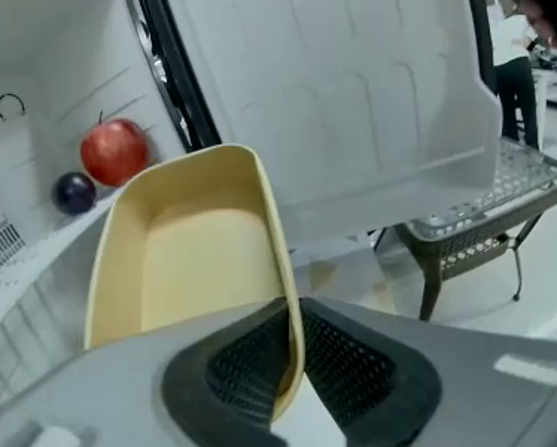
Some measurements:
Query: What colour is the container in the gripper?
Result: The container is pale yellow.
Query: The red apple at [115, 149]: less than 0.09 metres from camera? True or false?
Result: False.
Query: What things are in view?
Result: I can see a red apple, a dark round fruit, a pale yellow container, a black gripper, an open white door and a grey table or cart.
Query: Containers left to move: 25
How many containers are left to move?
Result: There are 25 containers left to move.
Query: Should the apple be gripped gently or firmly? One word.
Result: Gently
